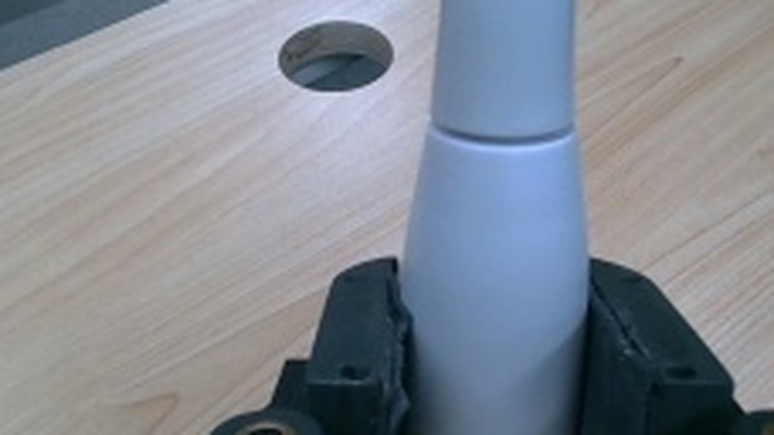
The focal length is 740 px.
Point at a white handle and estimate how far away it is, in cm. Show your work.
Pixel: (497, 314)
Edge pixels: (401, 277), (588, 280)
Size in the image = √((588 − 401)² + (280 − 277)²) = 187 px
Real size ≈ 2.4 cm
Distance from the camera = focal length × real size / size in the image = 740 × 2.4 / 187 = 9.5 cm
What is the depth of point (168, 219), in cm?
26.3
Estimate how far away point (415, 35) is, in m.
0.326
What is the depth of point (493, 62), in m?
0.085
